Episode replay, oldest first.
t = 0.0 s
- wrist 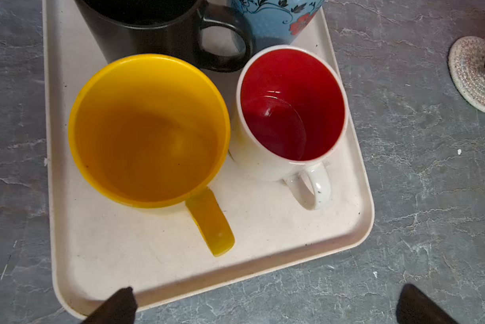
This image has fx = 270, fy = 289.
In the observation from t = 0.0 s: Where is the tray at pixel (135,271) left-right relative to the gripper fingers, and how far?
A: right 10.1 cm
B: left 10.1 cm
B
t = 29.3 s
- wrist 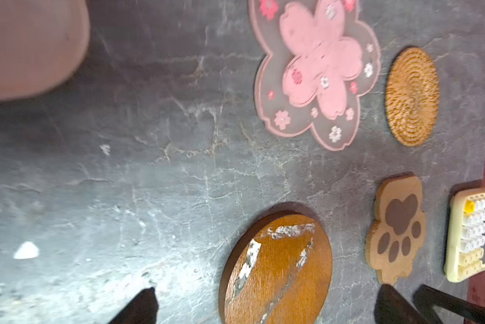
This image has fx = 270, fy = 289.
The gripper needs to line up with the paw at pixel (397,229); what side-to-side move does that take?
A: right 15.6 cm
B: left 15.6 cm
A
